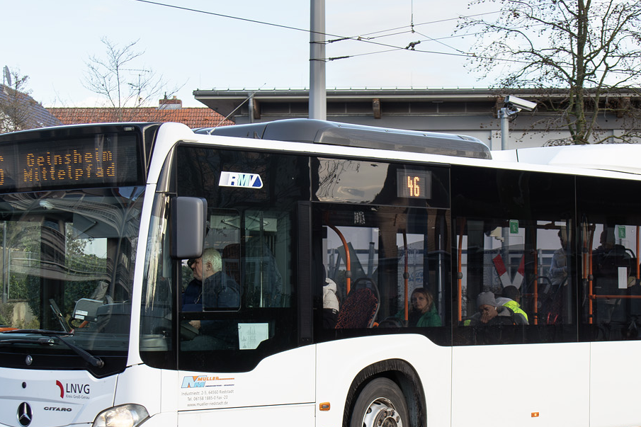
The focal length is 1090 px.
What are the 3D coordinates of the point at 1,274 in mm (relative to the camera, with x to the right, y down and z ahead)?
(-2538, 485, 8779)

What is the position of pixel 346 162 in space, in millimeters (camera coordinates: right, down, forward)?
(227, -439, 9364)

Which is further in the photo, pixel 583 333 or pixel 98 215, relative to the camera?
pixel 583 333

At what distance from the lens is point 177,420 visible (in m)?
7.97

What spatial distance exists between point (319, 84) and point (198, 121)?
3913 centimetres

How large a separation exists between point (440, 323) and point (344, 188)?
61.0 inches

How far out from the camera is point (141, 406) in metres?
7.84

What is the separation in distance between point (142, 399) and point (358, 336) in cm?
209

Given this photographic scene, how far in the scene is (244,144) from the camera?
8625mm

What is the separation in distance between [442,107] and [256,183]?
24.2 m

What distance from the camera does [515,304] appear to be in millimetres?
10356

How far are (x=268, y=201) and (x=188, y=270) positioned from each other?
97 cm

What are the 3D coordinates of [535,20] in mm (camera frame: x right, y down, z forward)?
(4414, -3980, 22180)

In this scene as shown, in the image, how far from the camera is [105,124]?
8.34 metres

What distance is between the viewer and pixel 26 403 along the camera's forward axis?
326 inches

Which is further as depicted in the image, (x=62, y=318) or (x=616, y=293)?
(x=616, y=293)

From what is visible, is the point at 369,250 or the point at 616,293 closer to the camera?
the point at 369,250

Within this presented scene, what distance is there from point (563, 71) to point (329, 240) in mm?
14642

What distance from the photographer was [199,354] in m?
8.14

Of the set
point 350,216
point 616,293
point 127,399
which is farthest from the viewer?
point 616,293

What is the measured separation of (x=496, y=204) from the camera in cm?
1036

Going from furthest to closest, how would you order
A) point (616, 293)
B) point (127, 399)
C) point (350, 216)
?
point (616, 293), point (350, 216), point (127, 399)

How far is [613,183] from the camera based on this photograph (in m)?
11.5
